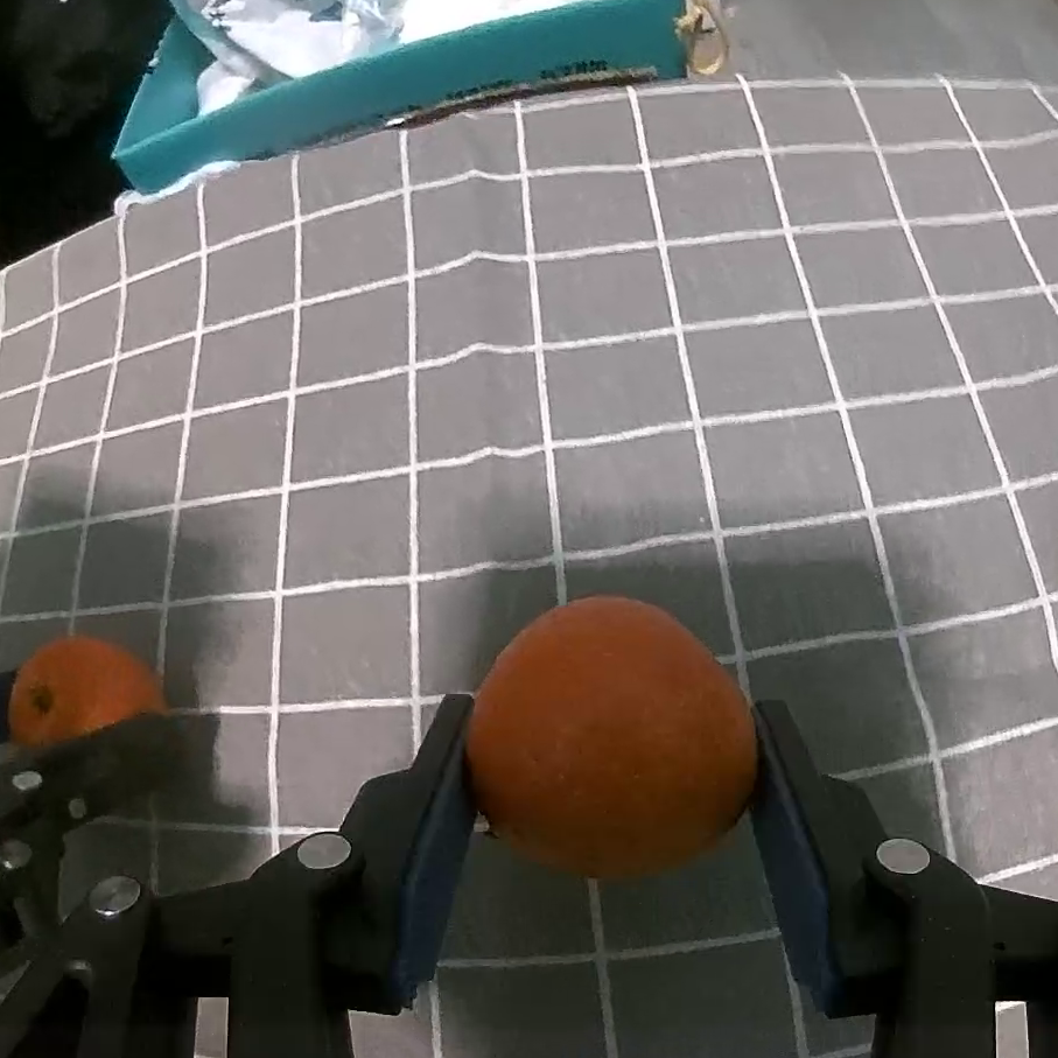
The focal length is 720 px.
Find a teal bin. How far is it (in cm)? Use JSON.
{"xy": [625, 34], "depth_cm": 32.9}
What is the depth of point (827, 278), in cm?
20.3
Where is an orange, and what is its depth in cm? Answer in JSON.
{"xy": [612, 750], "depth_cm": 9.1}
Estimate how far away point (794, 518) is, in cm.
17.8
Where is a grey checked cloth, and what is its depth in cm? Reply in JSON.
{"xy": [917, 386], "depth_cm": 18.7}
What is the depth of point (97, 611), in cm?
18.4
